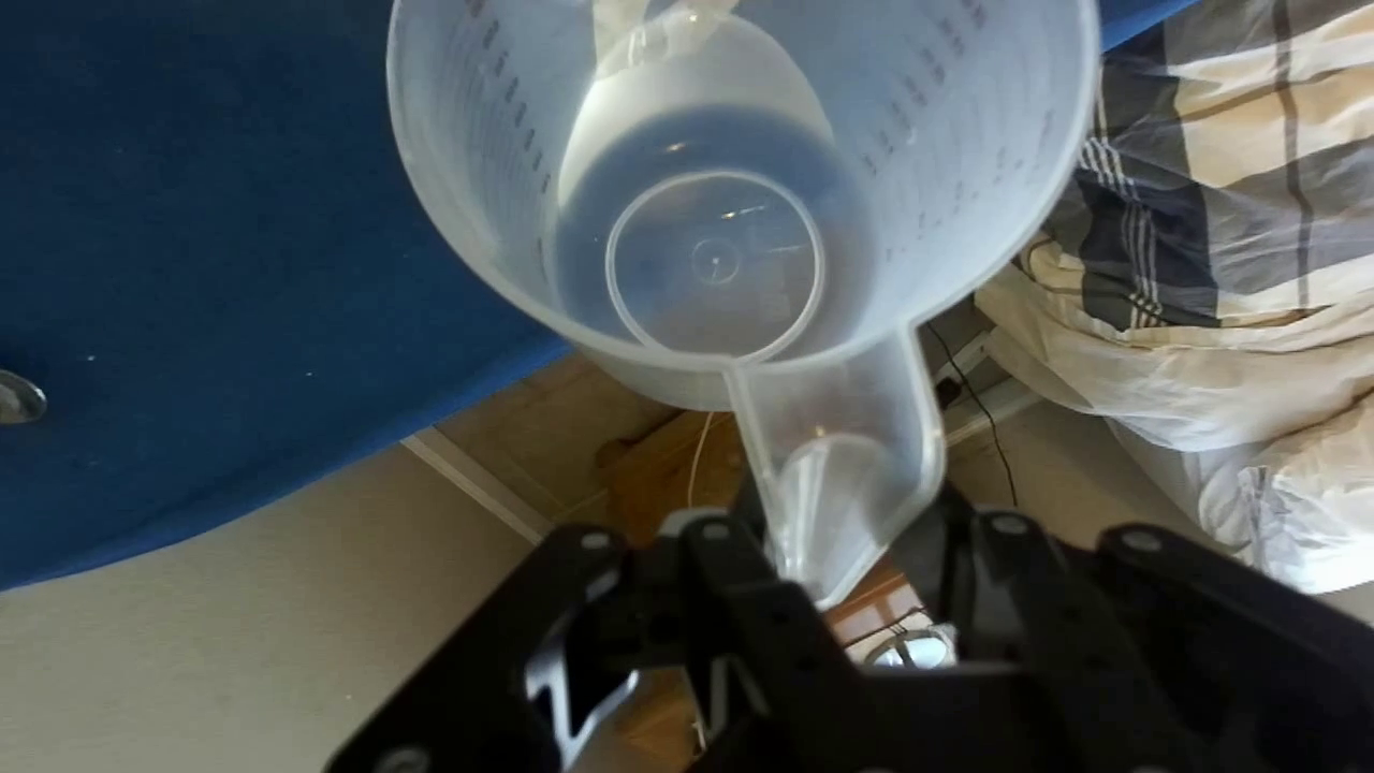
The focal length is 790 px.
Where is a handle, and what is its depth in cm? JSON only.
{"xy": [837, 414], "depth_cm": 14.9}
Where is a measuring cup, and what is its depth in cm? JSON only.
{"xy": [732, 178], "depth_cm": 23.8}
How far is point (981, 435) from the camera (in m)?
1.95
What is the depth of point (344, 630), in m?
1.04
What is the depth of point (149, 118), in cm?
29.3
